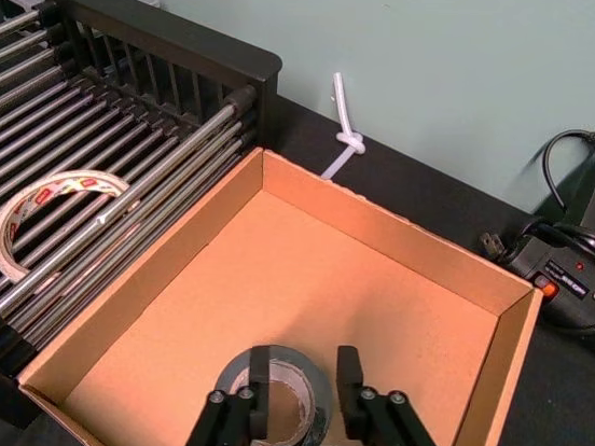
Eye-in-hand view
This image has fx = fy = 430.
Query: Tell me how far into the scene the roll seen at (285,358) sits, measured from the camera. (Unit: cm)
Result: about 21.8 cm
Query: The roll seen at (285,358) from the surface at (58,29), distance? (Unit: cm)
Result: about 32.2 cm
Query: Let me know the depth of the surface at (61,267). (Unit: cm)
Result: about 19.4 cm
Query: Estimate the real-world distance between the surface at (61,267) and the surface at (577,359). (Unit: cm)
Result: about 29.4 cm
